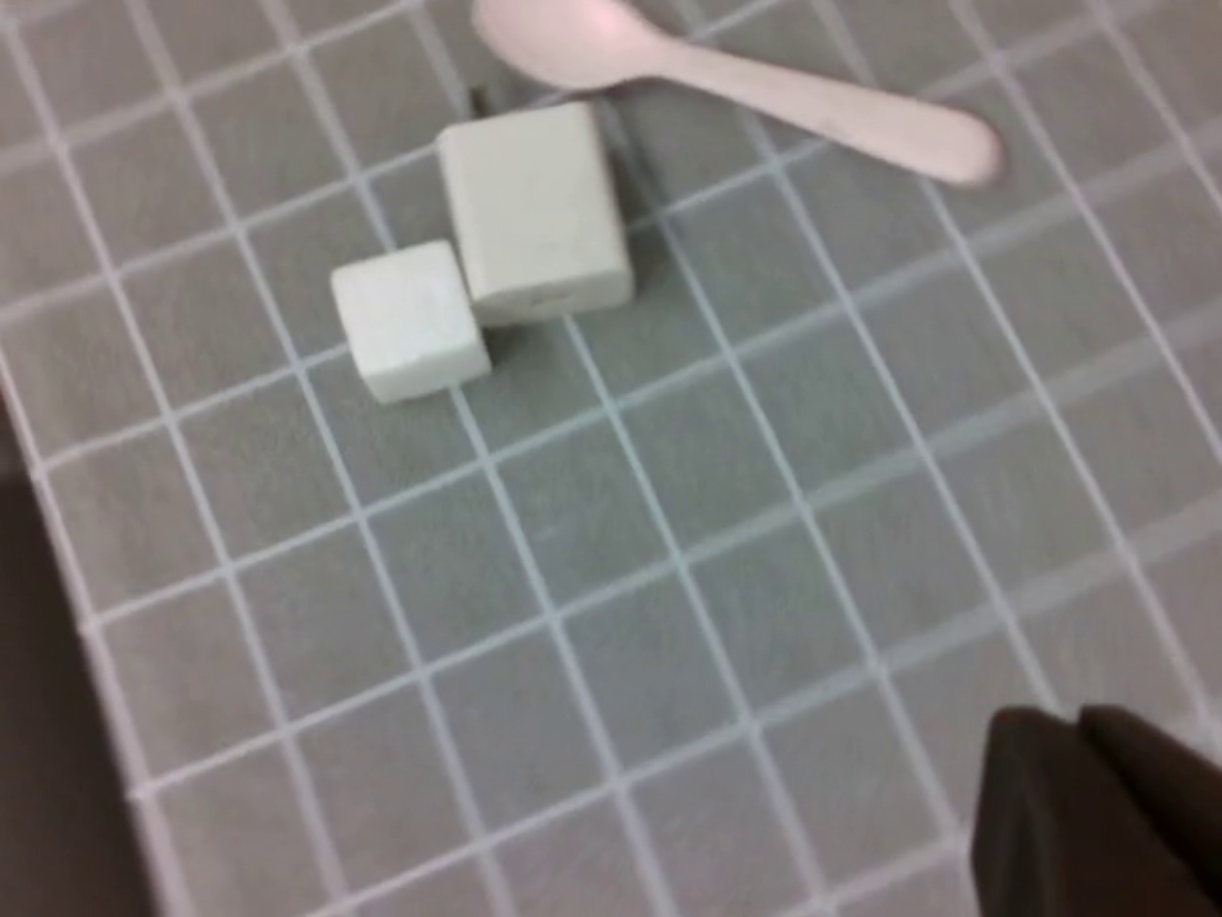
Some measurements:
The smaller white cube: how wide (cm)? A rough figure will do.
3 cm
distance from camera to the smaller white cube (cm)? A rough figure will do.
32 cm
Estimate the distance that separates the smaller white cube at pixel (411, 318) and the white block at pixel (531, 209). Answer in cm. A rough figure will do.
5 cm
